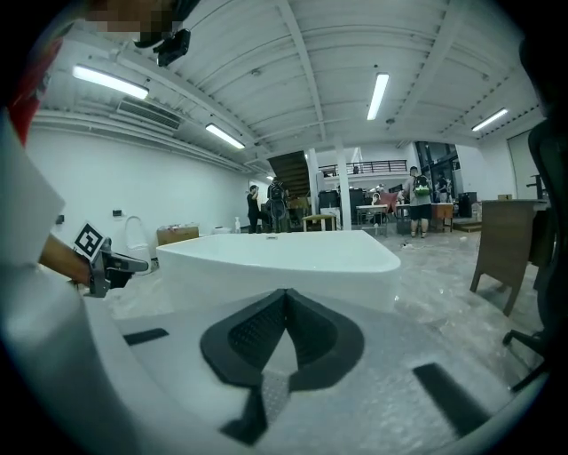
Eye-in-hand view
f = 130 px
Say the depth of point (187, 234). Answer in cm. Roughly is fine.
217 centimetres
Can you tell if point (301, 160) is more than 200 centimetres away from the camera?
yes
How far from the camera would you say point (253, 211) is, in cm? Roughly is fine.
355 centimetres
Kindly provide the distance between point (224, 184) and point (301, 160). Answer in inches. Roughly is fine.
108 inches
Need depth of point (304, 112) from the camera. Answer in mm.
2365 millimetres
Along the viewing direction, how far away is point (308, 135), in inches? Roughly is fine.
129 inches
